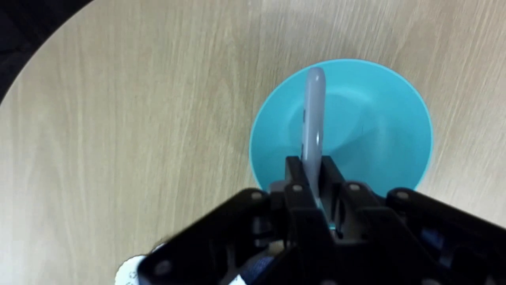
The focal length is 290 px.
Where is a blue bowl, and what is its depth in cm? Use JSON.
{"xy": [376, 125], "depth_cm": 32.3}
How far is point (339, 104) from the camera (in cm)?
32.0
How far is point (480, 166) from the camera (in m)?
0.335
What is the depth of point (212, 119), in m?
0.331
